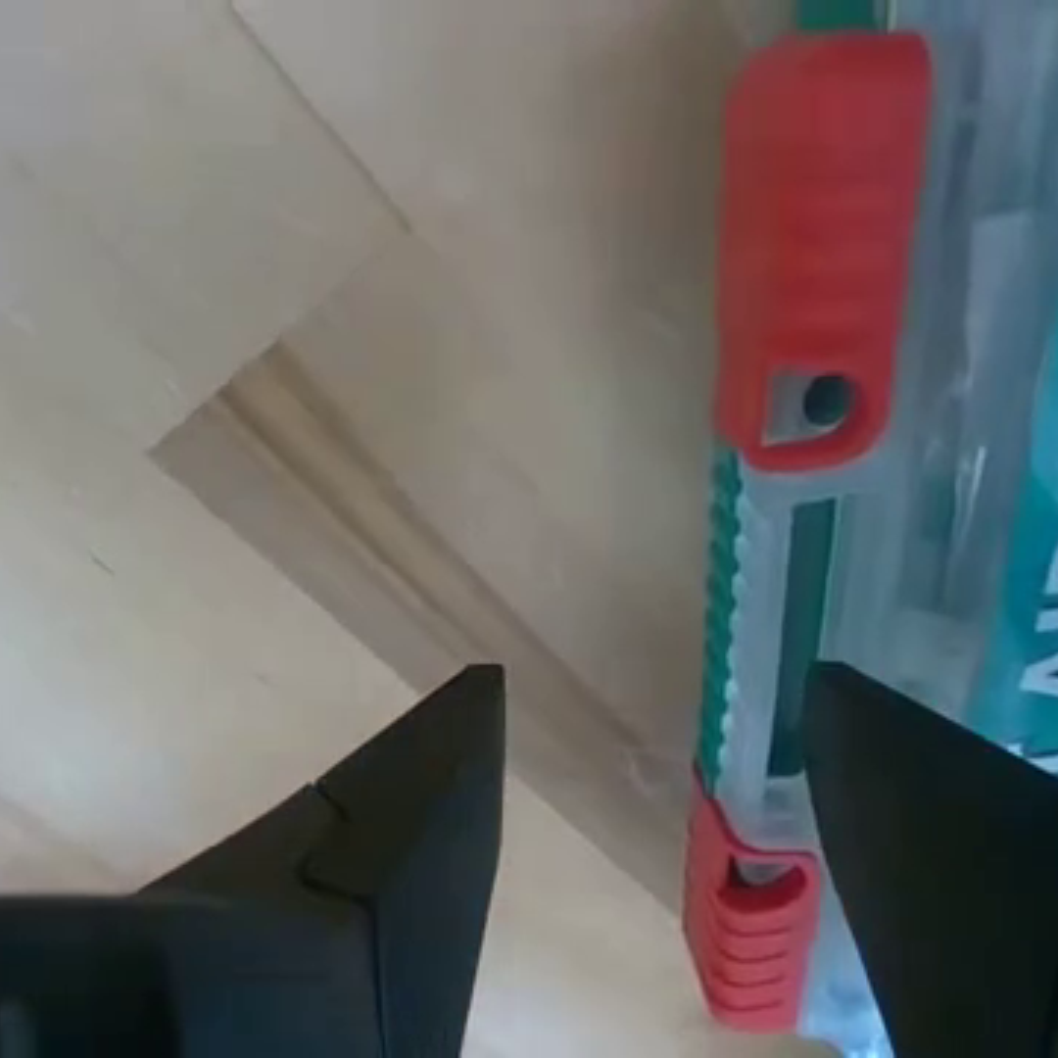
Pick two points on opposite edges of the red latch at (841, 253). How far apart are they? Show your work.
True size ≈ 1.7 cm
Edge pixels: (720, 245), (908, 258)
Apparent size = sqrt((908 - 720)^2 + (258 - 245)^2) = 188 px
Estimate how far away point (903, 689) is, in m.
0.105
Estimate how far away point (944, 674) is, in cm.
10.5
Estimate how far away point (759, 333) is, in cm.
8.7
